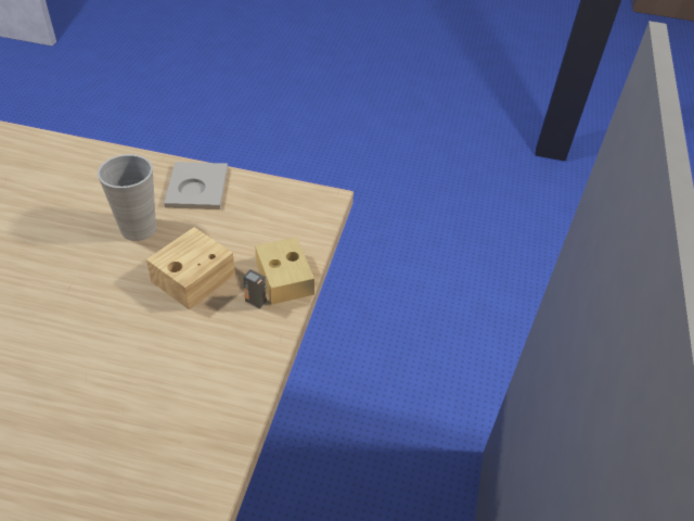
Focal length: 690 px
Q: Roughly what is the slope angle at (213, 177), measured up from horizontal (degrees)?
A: 0
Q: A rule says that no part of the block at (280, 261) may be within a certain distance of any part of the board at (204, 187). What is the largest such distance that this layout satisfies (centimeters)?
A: 12.6
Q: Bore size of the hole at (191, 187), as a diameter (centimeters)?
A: 4.2
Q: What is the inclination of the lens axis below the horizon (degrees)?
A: 46
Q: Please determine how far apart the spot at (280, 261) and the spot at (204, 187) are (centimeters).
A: 23.0
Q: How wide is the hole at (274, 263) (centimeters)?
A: 1.7
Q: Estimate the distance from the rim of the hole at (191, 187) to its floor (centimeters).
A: 0.7
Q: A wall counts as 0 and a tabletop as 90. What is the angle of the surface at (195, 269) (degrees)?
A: 89
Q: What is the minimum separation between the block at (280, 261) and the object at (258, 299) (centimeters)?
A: 0.5
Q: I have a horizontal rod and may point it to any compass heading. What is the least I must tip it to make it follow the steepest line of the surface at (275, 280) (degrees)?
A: 1
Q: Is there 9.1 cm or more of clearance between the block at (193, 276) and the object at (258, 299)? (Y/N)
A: N
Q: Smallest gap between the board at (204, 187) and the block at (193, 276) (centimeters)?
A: 8.7
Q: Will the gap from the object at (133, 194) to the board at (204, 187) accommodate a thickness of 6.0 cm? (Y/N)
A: N
